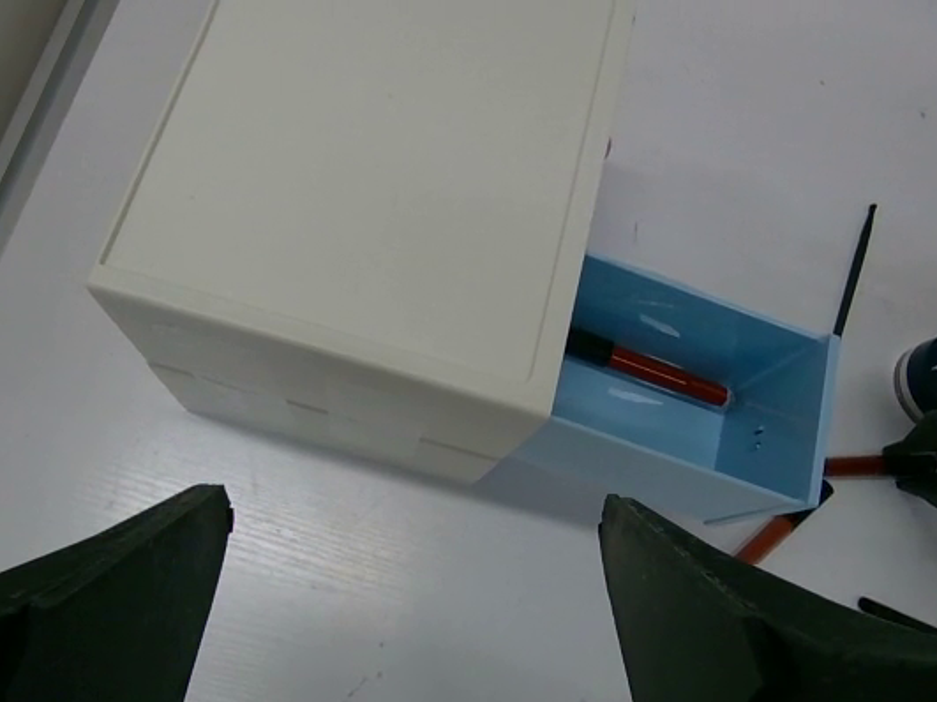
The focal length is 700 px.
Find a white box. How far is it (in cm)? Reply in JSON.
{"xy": [341, 263], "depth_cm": 25.0}
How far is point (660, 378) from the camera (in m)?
0.332
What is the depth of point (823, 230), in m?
0.478
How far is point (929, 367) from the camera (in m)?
0.433
